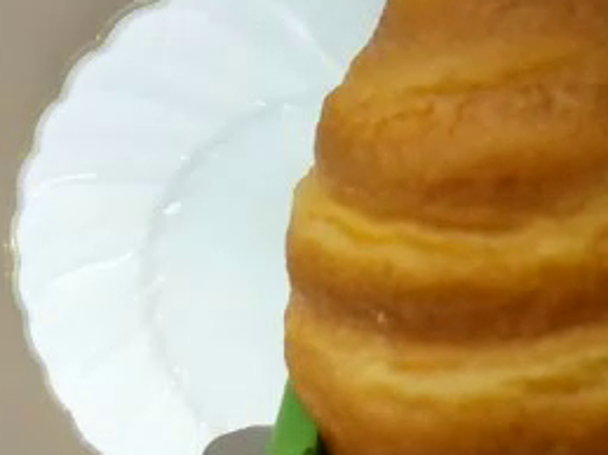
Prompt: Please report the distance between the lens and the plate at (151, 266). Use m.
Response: Around 0.239 m.

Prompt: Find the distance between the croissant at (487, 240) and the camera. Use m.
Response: The depth is 0.108 m.

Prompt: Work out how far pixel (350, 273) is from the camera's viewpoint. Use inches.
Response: Depth: 4.5 in.

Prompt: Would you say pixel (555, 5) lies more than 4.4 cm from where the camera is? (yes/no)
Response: yes

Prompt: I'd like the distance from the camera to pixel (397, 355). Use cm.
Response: It's about 11.4 cm away.

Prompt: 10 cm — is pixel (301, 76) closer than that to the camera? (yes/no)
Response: no

